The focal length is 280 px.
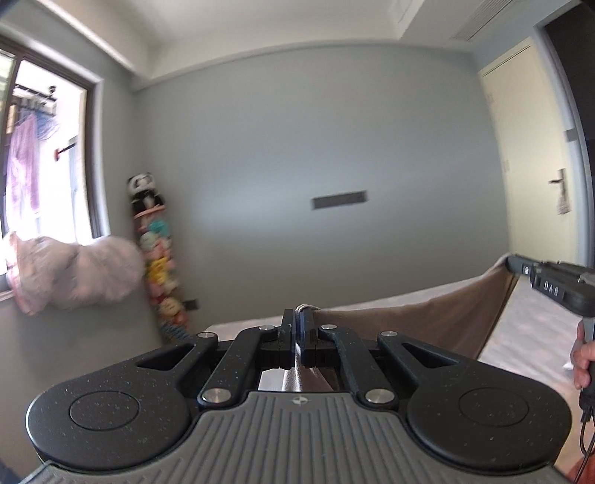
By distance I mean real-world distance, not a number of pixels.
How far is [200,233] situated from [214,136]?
79.9cm

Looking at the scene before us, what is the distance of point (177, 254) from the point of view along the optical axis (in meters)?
2.167

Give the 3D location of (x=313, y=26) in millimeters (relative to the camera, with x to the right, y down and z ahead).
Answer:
(127, -1936, 1855)

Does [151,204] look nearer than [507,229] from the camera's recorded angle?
Yes

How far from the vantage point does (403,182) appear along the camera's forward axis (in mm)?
2110

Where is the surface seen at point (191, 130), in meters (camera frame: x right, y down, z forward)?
(-0.890, -0.980, 2.043)

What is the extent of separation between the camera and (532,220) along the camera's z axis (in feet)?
5.937

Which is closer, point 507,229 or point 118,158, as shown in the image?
point 118,158

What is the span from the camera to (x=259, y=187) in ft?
6.937

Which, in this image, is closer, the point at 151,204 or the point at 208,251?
the point at 151,204

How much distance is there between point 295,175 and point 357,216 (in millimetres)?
583

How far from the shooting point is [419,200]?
2.122 meters

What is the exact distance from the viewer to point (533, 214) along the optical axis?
1.795 metres

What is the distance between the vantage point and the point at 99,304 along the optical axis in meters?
1.319

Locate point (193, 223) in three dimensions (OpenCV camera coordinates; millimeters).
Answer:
(-849, -202, 2137)

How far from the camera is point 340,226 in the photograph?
2.150 meters

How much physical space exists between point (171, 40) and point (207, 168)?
1377 mm

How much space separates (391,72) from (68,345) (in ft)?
10.063

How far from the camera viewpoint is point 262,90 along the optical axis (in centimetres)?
201.6

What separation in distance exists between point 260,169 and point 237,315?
1.200 metres

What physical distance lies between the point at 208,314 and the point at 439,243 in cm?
206.0
